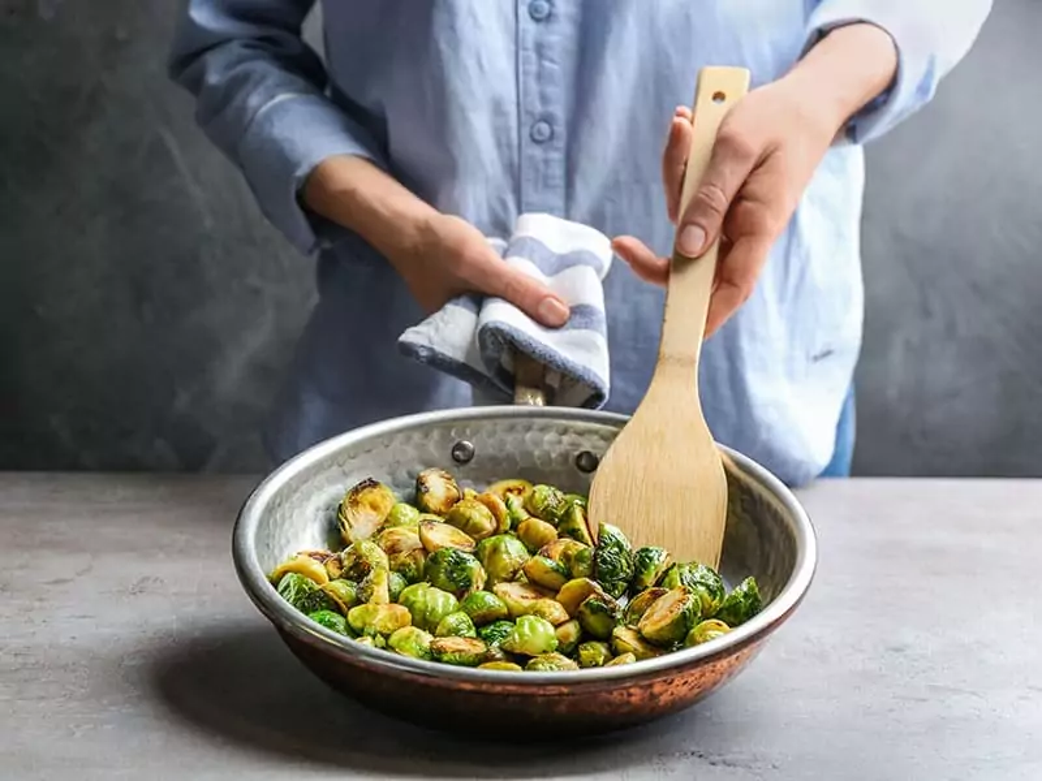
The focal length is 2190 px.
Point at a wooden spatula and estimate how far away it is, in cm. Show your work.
Position in the image: (671, 419)
Edges: (655, 544), (714, 68)
Size in the image = √((714 - 655)² + (544 - 68)²) = 480 px
Real size ≈ 24.0 cm
Depth = focal length × real size / size in the image = 2190 × 24.0 / 480 = 109.5 cm
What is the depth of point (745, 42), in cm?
127.8
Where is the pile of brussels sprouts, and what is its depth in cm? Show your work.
Position in the image: (504, 582)
Edges: (278, 566), (758, 609)
Size in the image = √((758 - 278)² + (609 - 566)²) = 482 px
Real size ≈ 22.6 cm
Depth = focal length × real size / size in the image = 2190 × 22.6 / 482 = 102.7 cm
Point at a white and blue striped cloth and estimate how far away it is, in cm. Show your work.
Position in the image: (506, 328)
Edges: (446, 372), (610, 263)
Size in the image = √((610 - 446)² + (372 - 263)²) = 197 px
Real size ≈ 10.6 cm
Depth = focal length × real size / size in the image = 2190 × 10.6 / 197 = 117.8 cm
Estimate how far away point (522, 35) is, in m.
1.27
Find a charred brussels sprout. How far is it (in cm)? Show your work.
Position in the image: (612, 560)
Edges: (610, 523), (616, 596)
Size in the image = √((616 - 610)² + (596 - 523)²) = 73 px
Real size ≈ 3.4 cm
Depth = focal length × real size / size in the image = 2190 × 3.4 / 73 = 102.0 cm
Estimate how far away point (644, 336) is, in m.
1.32
